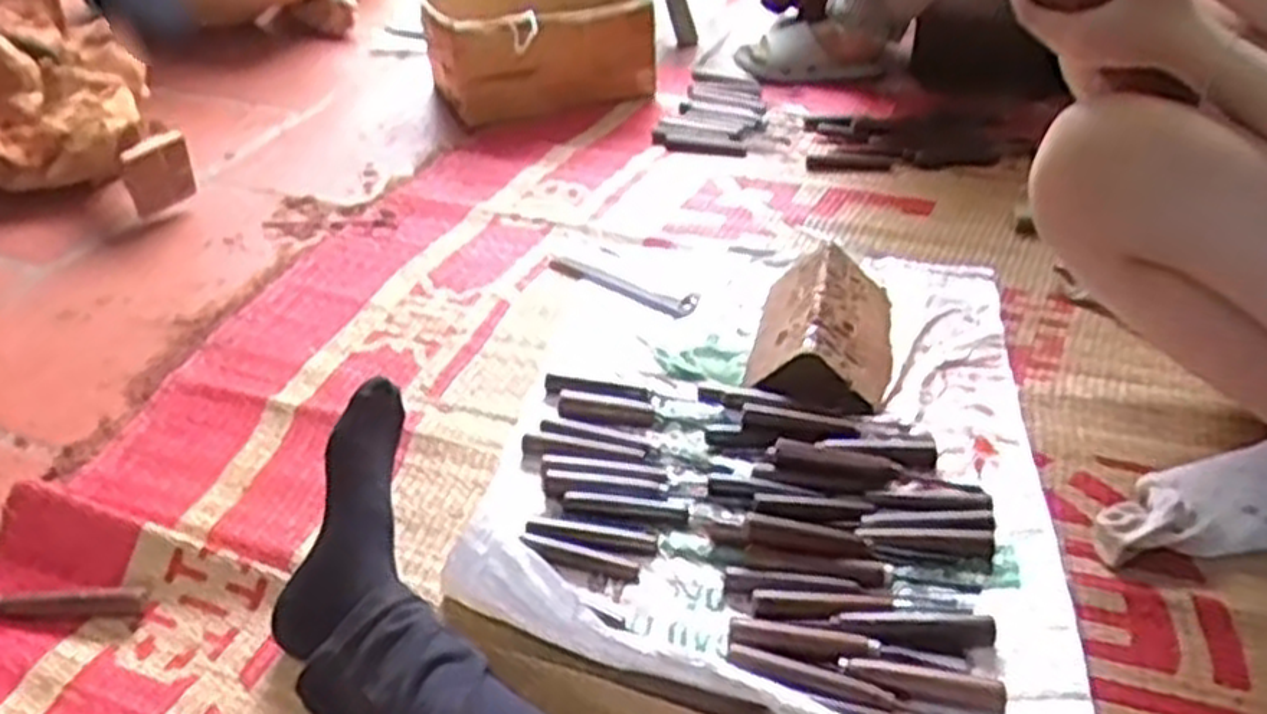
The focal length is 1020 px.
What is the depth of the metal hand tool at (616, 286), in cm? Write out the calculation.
Edges: (550, 266), (695, 310)
Physical size parallel to the image plane ≈ 17.4 cm
Apparent size = √((695 − 550)² + (310 − 266)²) = 152 px
Depth = focal length × physical size / apparent size = 1020 × 17.4 / 152 = 116.8 cm
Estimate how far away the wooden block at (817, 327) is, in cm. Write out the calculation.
Edges: (826, 241), (827, 410)
Physical size parallel to the image plane ≈ 17.2 cm
Apparent size = √((827 − 826)² + (410 − 241)²) = 169 px
Depth = focal length × physical size / apparent size = 1020 × 17.2 / 169 = 103.8 cm
